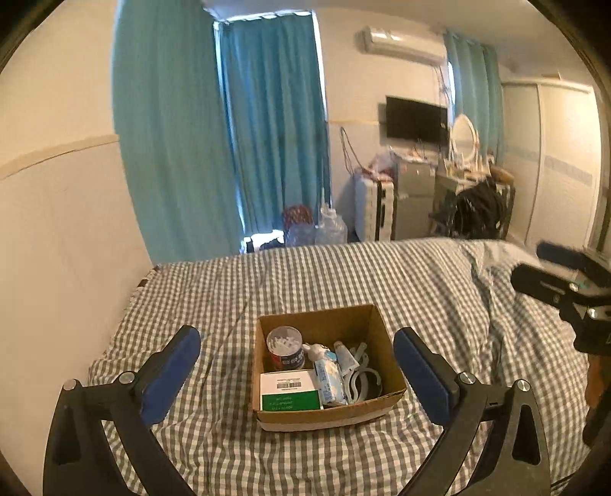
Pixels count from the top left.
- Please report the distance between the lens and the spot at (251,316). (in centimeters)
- 52.5 centimetres
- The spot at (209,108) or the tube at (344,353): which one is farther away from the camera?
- The spot at (209,108)
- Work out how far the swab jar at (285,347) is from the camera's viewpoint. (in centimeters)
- 37.4 centimetres
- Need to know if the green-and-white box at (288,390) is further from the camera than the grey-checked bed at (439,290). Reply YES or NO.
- NO
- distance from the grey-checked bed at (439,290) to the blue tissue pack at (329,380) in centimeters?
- 40.2 centimetres
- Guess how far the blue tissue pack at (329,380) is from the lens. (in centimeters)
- 30.6 centimetres
